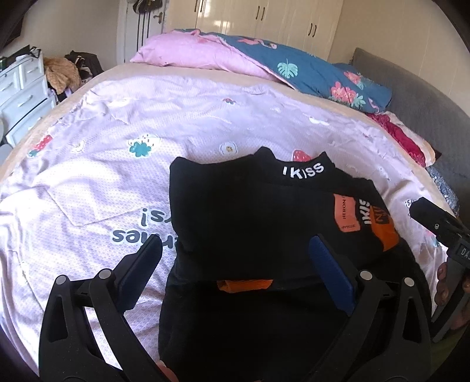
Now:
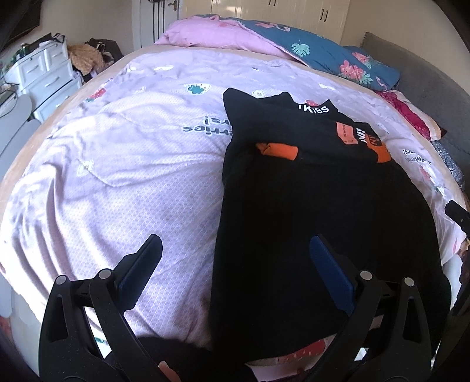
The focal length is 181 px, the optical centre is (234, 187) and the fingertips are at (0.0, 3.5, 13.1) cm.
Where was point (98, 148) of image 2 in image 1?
[30, 248]
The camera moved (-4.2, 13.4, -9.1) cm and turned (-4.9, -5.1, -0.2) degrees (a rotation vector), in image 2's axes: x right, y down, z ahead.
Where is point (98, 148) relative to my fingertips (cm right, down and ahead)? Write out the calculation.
Same point in image 1: (30, 248)
Lens distortion: too large to triangulate
Estimated depth ≈ 23.0 cm
Right of the camera ≈ -22.4 cm
Down from the camera ≈ -6.3 cm
From the fingertips = (right, down, depth) - fingertips = (-22.4, -6.3, 23.0) - (0.0, 3.5, 13.1) = (-22.4, -9.8, 9.9) cm
Between the fingers? no
